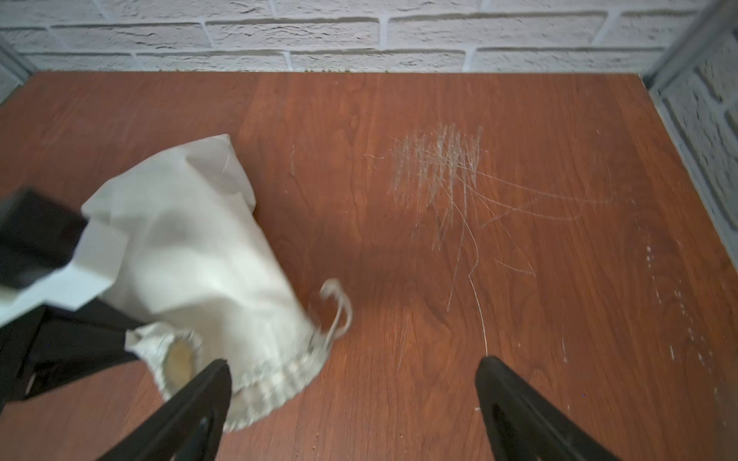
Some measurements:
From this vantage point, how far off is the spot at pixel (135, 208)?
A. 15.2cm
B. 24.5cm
B. 24.5cm
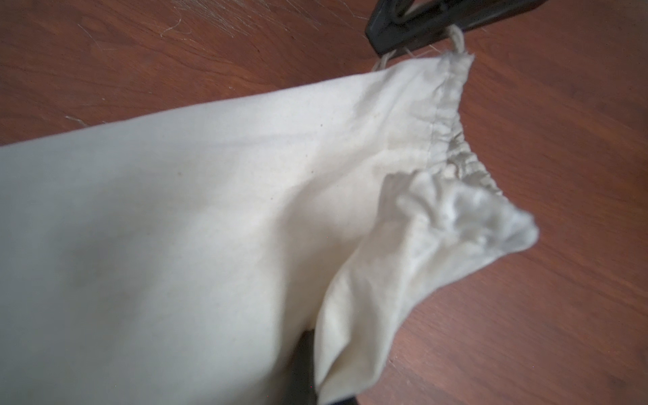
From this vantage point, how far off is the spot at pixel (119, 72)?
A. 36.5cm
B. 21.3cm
B. 21.3cm
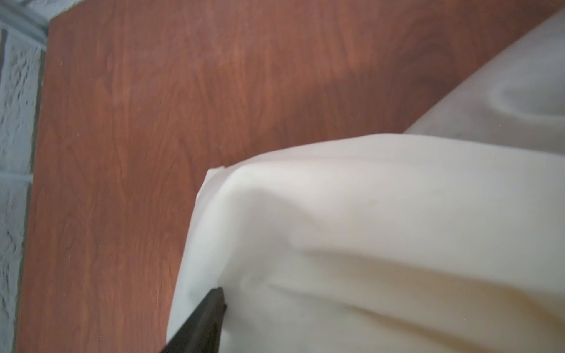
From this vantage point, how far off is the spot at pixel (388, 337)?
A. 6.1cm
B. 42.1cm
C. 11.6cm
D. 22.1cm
C. 11.6cm
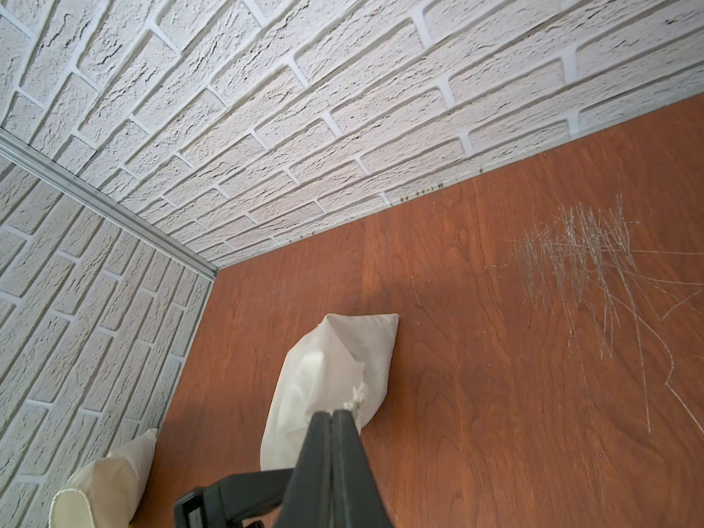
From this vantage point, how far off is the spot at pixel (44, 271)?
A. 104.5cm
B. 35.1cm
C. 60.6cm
C. 60.6cm
